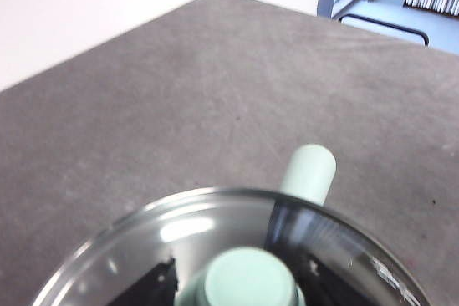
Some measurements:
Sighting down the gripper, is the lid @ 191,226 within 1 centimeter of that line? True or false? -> False.
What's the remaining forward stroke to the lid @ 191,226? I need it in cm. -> 5.3
